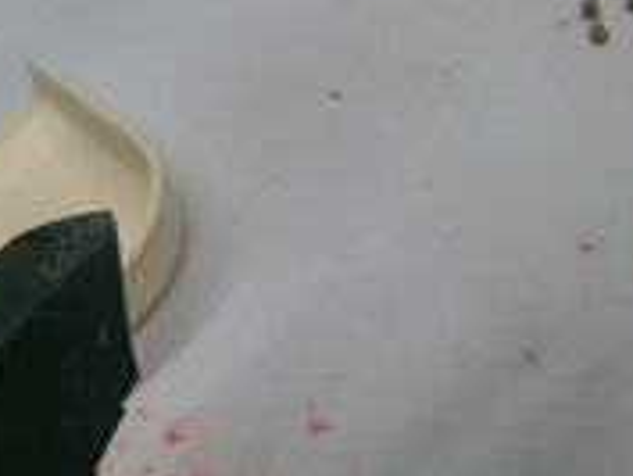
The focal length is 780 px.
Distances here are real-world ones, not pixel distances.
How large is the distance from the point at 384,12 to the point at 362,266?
8.9 centimetres

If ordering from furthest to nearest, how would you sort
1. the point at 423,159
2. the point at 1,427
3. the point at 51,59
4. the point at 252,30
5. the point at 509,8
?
the point at 51,59
the point at 252,30
the point at 509,8
the point at 423,159
the point at 1,427

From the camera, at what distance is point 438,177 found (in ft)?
0.616

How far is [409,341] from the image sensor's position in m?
0.163

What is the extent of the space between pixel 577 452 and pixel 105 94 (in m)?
0.176

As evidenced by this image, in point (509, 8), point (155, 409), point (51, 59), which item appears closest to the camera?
point (155, 409)

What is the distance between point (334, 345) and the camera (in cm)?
16.8

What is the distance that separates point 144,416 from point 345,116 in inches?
3.67

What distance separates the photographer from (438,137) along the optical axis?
0.640 ft

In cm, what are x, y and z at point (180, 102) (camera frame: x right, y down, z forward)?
(-3.9, -3.9, 23.3)

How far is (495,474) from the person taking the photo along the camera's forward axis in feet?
0.462

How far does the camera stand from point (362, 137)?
0.203 metres

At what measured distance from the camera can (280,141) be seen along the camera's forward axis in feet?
0.692

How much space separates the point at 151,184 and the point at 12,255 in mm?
93

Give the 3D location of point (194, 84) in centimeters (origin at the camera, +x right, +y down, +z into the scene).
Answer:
(-3.5, -4.5, 23.6)

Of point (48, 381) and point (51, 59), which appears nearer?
point (48, 381)

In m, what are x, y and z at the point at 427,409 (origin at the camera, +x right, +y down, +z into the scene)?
(0.022, 0.035, 0.153)

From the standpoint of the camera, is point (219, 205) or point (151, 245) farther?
point (219, 205)

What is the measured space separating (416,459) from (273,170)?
89 mm

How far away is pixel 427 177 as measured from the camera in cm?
18.9

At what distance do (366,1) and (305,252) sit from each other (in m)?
0.090

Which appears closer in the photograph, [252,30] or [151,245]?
[151,245]

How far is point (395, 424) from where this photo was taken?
0.153 meters
